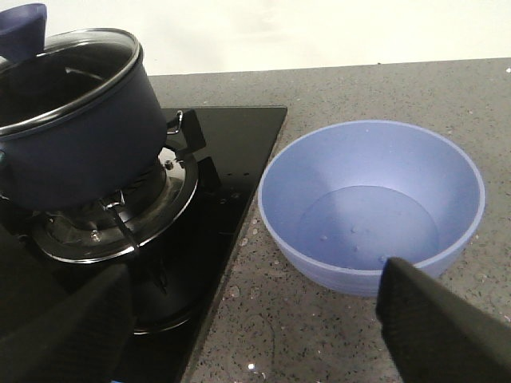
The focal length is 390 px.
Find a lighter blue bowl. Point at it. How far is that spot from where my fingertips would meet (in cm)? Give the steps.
Where the fingertips would meet: pixel (260, 289), depth ≈ 11.7 cm
Lighter blue bowl: pixel (371, 204), depth ≈ 33.2 cm
Forward = object depth - fingertip depth = 33.2 - 11.7 = 21.5 cm
Right of the fingertips ≈ 9.5 cm
Down from the fingertips ≈ -1.4 cm
Distance = sqrt(forward^2 + right^2 + down^2) = sqrt(21.5^2 + 9.5^2 + (-1.4)^2) = 23.5 cm
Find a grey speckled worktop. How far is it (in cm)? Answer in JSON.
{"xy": [382, 88], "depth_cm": 48.5}
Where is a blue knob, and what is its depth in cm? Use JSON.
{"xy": [21, 25], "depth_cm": 28.6}
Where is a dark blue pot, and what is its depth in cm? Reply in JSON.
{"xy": [76, 152], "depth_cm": 29.4}
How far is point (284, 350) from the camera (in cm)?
27.3
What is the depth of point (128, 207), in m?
0.371
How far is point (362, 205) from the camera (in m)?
0.335
